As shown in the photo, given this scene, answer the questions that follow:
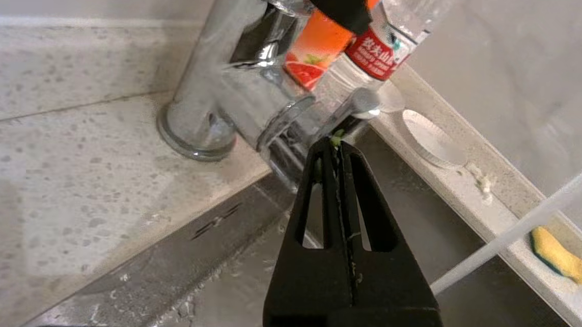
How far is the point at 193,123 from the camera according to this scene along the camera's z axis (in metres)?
0.192

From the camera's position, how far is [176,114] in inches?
7.59

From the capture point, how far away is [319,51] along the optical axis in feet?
0.742

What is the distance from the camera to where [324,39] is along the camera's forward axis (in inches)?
8.73

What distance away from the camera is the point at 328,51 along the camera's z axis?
231 mm

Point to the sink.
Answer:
(221, 255)

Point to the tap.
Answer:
(231, 82)
